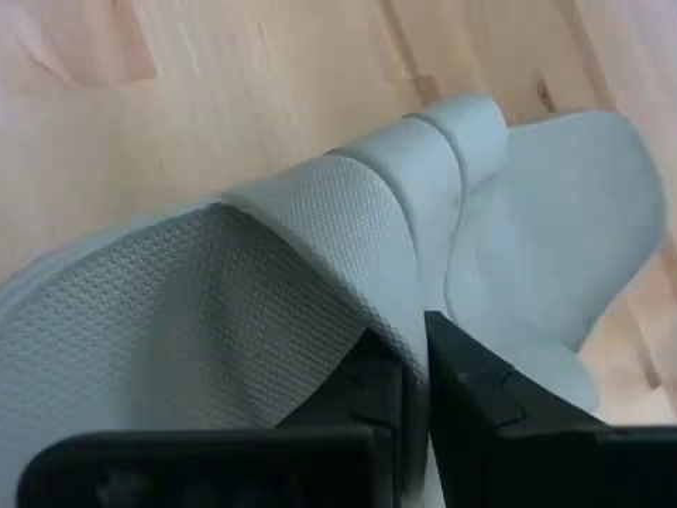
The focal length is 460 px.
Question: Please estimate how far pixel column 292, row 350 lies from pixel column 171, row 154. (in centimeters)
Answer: 9.2 centimeters

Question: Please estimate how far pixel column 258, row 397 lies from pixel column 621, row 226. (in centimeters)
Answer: 19.5 centimeters

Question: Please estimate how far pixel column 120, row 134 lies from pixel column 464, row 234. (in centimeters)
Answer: 12.4 centimeters

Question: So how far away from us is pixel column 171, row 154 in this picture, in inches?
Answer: 6.4 inches

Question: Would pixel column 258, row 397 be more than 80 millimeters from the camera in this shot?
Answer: Yep

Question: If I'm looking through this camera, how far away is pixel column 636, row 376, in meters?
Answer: 0.210 meters

